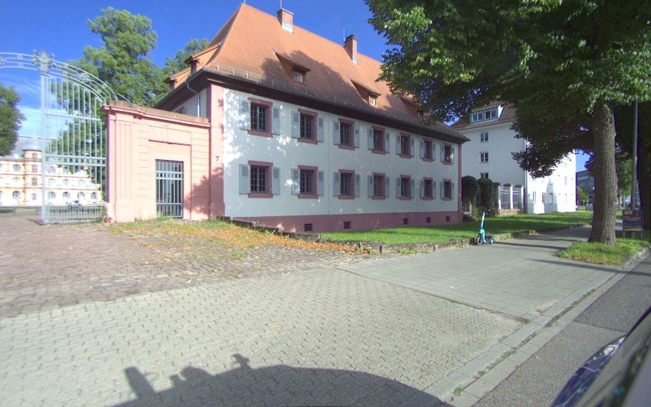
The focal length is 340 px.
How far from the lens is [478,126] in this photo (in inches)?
1800

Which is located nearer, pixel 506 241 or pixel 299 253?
pixel 299 253

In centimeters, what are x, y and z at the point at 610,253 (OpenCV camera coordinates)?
(779, 140, 908)

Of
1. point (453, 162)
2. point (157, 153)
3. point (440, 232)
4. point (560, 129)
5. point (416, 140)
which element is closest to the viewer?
point (157, 153)

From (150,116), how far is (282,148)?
6.35 meters

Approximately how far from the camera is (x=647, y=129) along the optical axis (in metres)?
17.7

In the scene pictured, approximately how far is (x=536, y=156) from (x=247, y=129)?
62.6 feet

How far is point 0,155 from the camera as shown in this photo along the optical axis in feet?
77.6

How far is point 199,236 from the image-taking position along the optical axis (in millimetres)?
10669

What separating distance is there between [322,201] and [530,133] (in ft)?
36.2

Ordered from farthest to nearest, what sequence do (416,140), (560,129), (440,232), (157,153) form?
(416,140) → (560,129) → (440,232) → (157,153)

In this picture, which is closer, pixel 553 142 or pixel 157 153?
pixel 157 153

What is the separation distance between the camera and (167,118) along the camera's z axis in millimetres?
13933

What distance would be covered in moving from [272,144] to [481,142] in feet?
125

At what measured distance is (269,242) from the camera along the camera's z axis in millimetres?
10178

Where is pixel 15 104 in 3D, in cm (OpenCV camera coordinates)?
(-2258, -675, 2489)

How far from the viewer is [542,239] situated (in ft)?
44.7

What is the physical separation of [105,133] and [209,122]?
3.96 metres

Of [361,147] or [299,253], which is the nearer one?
[299,253]

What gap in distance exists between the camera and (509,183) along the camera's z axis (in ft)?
125

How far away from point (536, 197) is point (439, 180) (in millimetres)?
24375

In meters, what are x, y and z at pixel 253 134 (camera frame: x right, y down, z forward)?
(-3.31, -3.07, 16.40)

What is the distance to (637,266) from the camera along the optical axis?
815 centimetres
